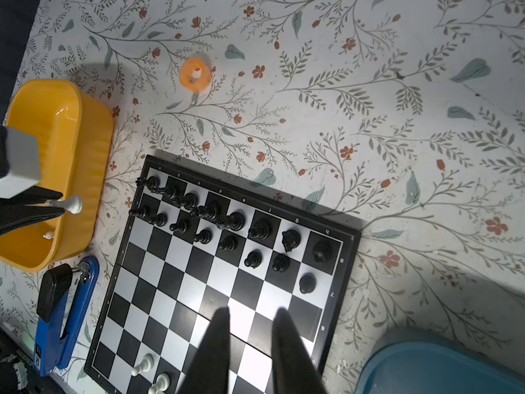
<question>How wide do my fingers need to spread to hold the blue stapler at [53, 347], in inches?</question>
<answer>Around 2.5 inches across.</answer>
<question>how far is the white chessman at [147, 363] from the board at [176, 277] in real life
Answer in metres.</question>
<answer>Just about 0.098 metres.</answer>
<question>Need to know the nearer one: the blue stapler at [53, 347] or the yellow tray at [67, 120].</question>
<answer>Looks like the blue stapler.</answer>
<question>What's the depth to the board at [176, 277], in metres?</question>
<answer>Estimated at 0.331 metres.</answer>
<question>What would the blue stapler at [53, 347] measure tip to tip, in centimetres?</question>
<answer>14.4 centimetres or so.</answer>
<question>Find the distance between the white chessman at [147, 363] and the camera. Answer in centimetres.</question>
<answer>32.5 centimetres from the camera.</answer>
